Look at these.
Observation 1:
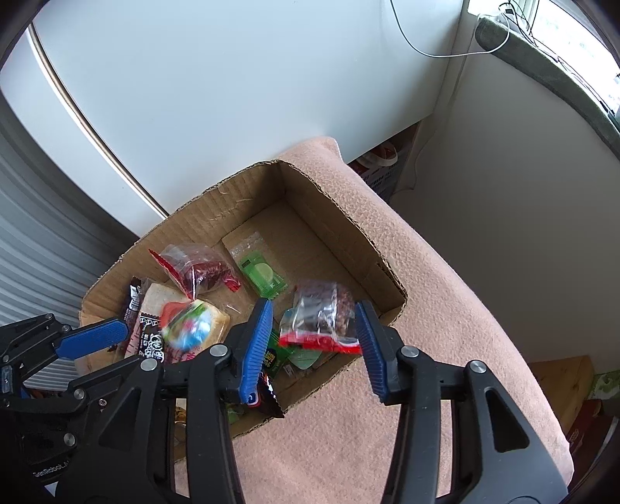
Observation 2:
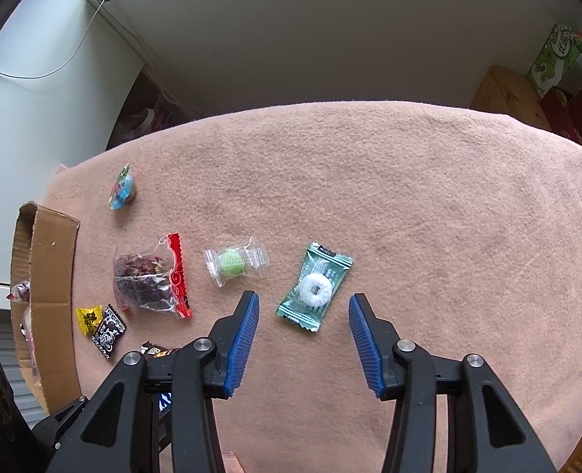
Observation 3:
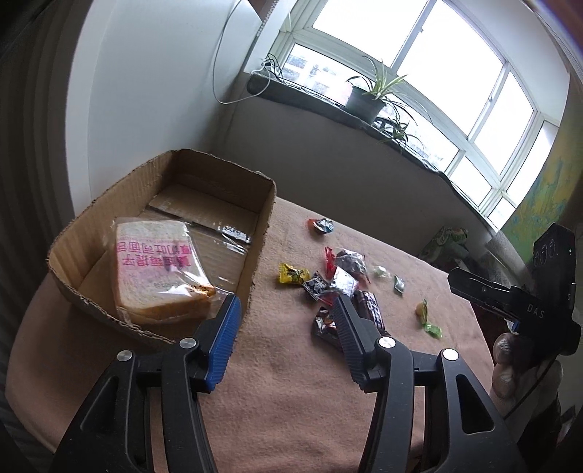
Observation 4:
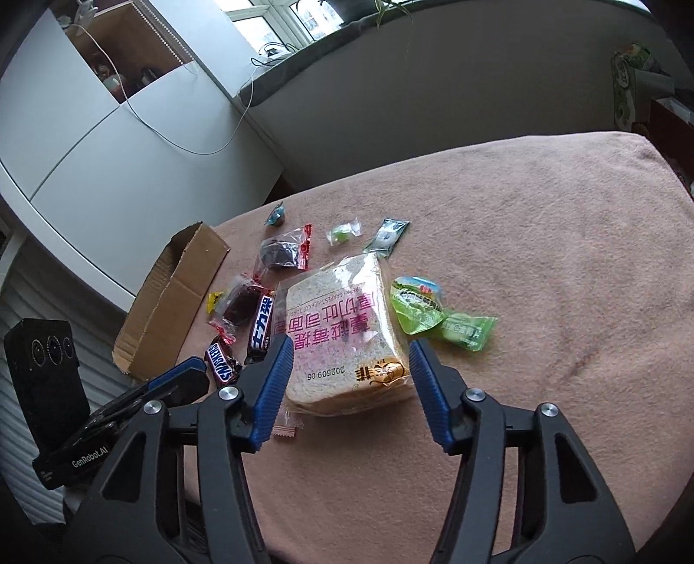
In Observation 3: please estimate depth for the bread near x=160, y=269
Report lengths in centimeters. approx. 16.5 centimetres
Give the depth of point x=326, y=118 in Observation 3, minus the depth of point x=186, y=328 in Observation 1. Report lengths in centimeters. 52.5 centimetres
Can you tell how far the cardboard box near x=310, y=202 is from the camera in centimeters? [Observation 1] approx. 21.0 centimetres
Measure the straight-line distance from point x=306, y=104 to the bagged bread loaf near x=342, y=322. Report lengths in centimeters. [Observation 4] approx. 70.6 centimetres
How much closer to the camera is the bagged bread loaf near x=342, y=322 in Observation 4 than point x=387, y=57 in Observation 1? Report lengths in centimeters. 9.8 centimetres
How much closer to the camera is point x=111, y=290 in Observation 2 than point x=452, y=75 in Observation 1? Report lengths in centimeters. 19.5 centimetres
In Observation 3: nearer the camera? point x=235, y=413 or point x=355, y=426 point x=235, y=413
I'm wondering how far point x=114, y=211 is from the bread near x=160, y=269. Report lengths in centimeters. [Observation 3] approx. 10.1 centimetres
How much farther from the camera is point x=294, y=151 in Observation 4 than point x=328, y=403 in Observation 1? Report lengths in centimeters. 62.5 centimetres
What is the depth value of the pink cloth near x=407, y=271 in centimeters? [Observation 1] approx. 21.3 centimetres
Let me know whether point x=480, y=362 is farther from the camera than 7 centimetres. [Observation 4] yes
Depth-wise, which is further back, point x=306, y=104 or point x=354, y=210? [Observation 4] point x=306, y=104
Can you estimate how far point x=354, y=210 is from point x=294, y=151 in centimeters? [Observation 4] approx. 63.3 centimetres
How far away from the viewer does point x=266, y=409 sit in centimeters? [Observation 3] approx. 15.0 centimetres
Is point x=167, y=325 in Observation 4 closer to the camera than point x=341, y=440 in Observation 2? no
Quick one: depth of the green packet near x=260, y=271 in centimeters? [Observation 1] approx. 20.7 centimetres
